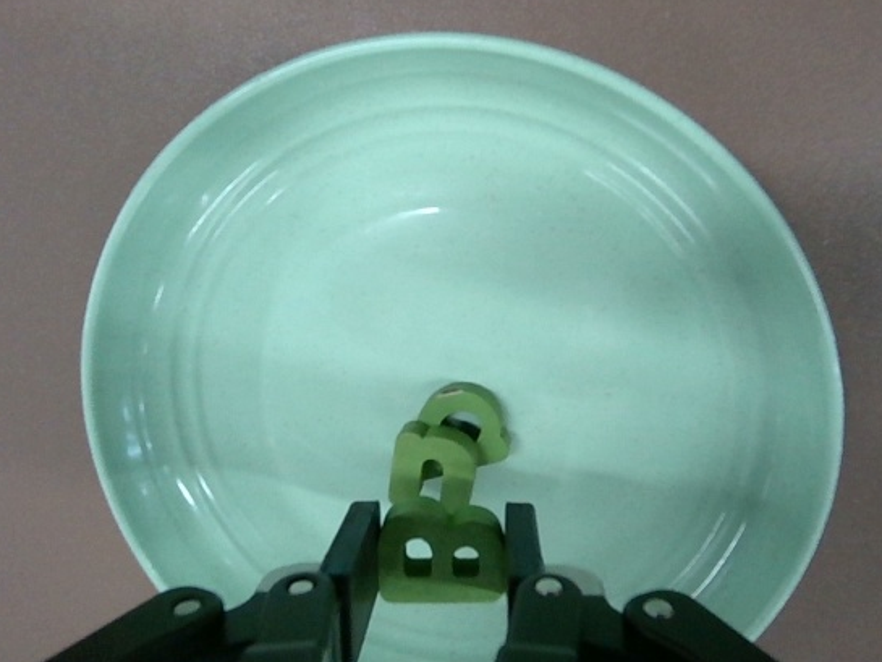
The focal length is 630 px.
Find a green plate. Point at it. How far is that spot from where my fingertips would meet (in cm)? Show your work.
Where the fingertips would meet: pixel (440, 561), depth ~ 16.4 cm
Green plate: pixel (403, 216), depth ~ 17.3 cm
Forward = object depth - fingertip depth = 17.3 - 16.4 = 0.9 cm
Right of the fingertips ~ -1.0 cm
Down from the fingertips ~ -9.2 cm
Straight-line distance = sqrt(forward**2 + right**2 + down**2) = sqrt(0.9**2 + (-1.0)**2 + (-9.2)**2) = 9.3 cm
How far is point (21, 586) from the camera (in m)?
0.228
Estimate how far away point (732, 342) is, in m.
0.167
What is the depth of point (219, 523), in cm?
19.7
